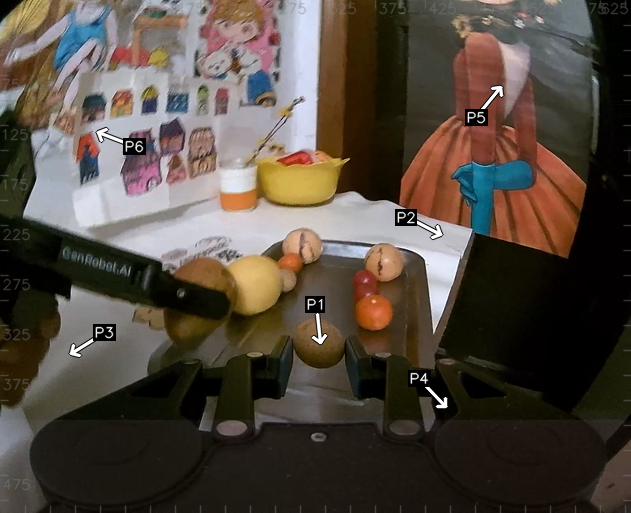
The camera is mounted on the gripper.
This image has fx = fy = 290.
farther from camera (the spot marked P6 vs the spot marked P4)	the spot marked P6
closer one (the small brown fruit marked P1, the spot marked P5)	the small brown fruit marked P1
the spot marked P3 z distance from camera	19.4 cm
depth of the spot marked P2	51.3 cm
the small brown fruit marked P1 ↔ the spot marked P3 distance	24.2 cm
